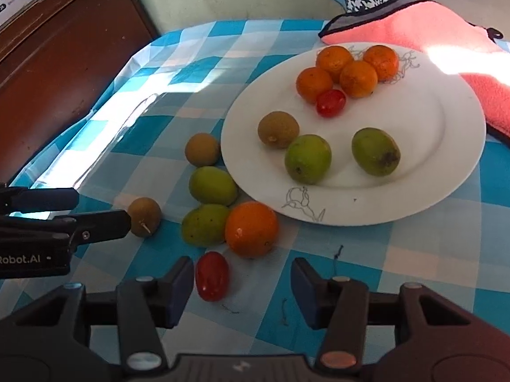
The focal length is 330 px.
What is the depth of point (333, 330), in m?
0.067
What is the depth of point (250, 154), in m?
0.240
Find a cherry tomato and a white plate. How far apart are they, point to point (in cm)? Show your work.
Cherry tomato: pixel (212, 275), depth ~ 18.4 cm
White plate: pixel (445, 137), depth ~ 19.2 cm
Difference across the image ~ 17.6 cm
Depth difference = 19.2 - 18.4 = 0.8 cm
Total distance = sqrt(difference across the image**2 + depth difference**2) = sqrt(17.6**2 + 0.8**2) = 17.6 cm
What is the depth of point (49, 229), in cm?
15.1
